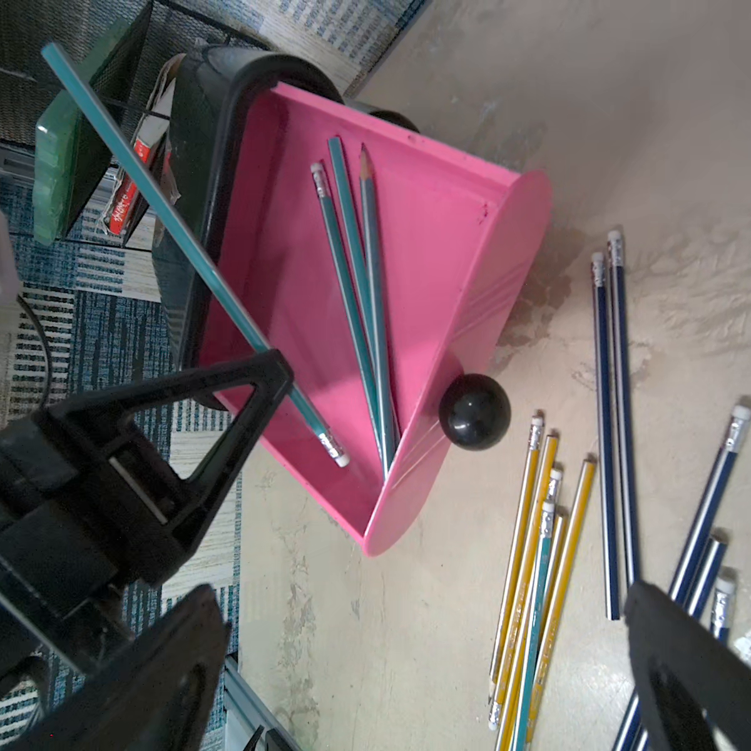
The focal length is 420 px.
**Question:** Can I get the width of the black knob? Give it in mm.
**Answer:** 30

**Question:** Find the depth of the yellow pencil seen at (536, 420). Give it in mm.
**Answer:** 272

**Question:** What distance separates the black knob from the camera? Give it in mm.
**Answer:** 174

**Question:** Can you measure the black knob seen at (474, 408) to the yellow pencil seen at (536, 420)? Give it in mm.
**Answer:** 113

